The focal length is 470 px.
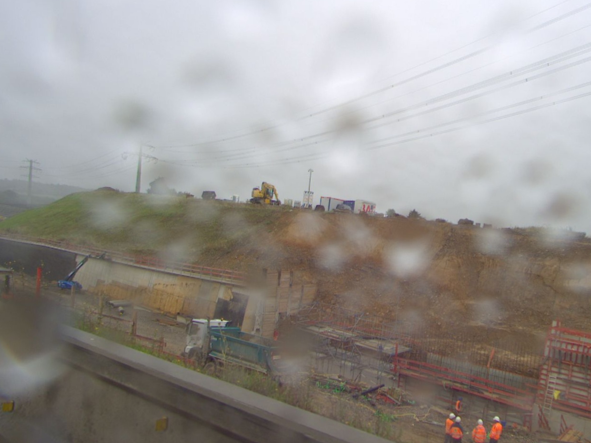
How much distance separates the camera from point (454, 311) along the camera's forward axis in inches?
1907

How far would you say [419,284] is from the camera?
178ft

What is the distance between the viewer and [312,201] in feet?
255

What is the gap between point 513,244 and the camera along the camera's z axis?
5803 cm

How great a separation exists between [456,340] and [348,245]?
77.6 feet

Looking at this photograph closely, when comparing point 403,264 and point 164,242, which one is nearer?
point 403,264

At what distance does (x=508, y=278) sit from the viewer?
5320 cm

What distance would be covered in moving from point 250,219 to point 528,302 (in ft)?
132

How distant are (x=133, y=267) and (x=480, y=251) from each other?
4723 cm

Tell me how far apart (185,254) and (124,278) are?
9.52 metres

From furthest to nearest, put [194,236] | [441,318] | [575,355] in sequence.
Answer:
[194,236] → [441,318] → [575,355]

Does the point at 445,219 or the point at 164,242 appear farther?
the point at 164,242

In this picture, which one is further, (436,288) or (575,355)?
(436,288)

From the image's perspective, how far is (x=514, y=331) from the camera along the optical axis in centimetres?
4292

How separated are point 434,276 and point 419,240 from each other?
28.4ft

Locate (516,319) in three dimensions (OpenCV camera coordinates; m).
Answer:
(23.56, 9.98, 47.17)

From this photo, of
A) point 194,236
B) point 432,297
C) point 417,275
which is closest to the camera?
point 432,297

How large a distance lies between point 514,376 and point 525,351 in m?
9.58

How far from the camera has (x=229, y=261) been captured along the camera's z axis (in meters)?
60.3

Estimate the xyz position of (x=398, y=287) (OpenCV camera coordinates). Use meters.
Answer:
(12.38, 7.68, 55.57)

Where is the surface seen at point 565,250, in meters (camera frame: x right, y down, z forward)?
(32.82, 3.25, 53.47)

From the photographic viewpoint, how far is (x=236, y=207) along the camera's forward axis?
78.9 m

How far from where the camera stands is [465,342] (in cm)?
4337
